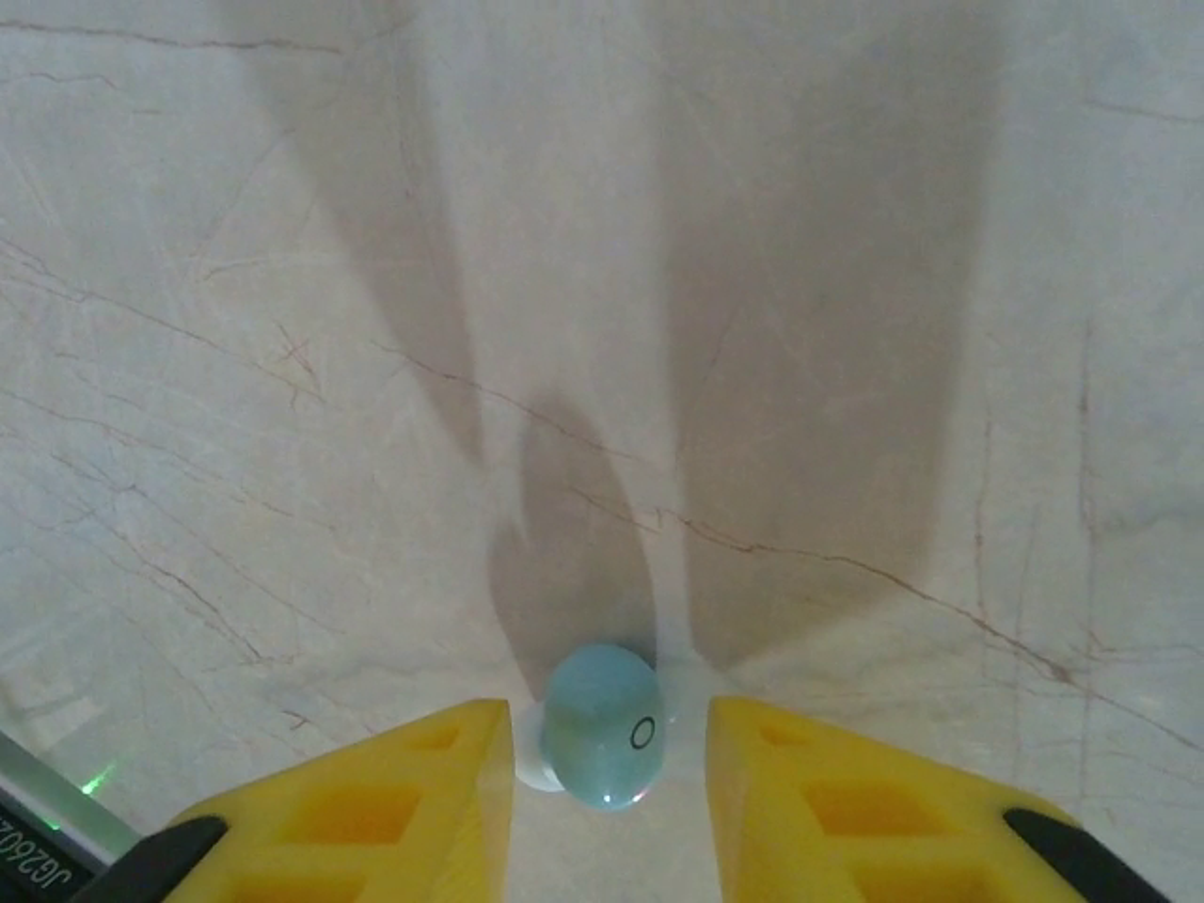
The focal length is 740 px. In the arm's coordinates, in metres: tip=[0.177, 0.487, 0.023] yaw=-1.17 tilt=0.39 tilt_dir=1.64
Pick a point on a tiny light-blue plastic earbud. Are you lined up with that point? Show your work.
Tiny light-blue plastic earbud: at (602, 730)
Going straight down, the gripper lands at: (605, 732)
Gap right in the picture ≈ 0.000 m
Gap up in the picture ≈ 0.002 m
Picture right, in the arm's axes = (cos(yaw), sin(yaw)) = (cos(-1.17), sin(-1.17)) = (0.390, -0.921)
Picture up, in the arm's axes = (-sin(yaw), cos(yaw)) = (0.921, 0.390)
Move = gap right × picture right + gap up × picture up = 0.000 × (0.390, -0.921) + 0.002 × (0.921, 0.390) = (0.002, 0.001) m
New position = tip + move = (0.177, 0.487) + (0.002, 0.001) = (0.179, 0.488) m
Distance to move = √(0.002² + 0.001²) = 0.002 m
Lined up (within 0.02 m)? 0.002 < 0.02, so yes
